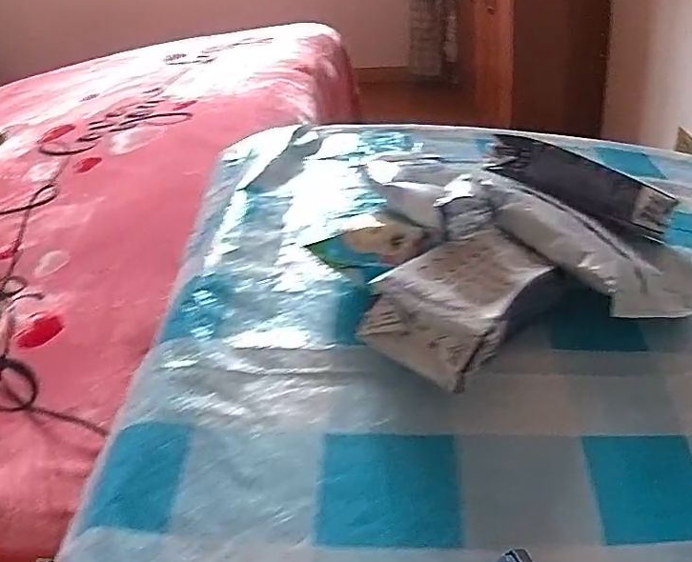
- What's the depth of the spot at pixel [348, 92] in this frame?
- 5 ft
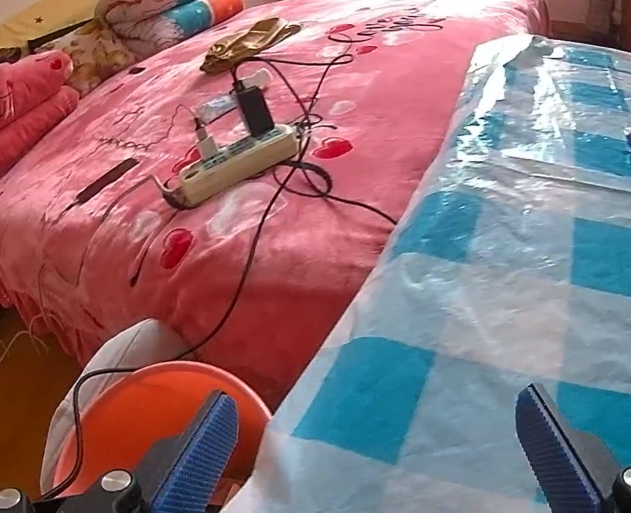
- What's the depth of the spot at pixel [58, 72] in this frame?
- 4 ft
